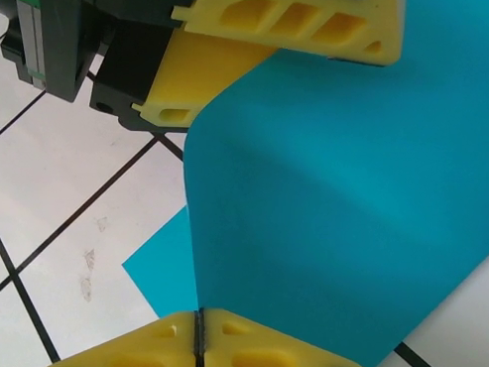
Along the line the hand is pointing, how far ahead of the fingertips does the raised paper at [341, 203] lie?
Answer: 4.6cm
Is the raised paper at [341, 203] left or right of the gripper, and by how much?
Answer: Right: 4.7cm
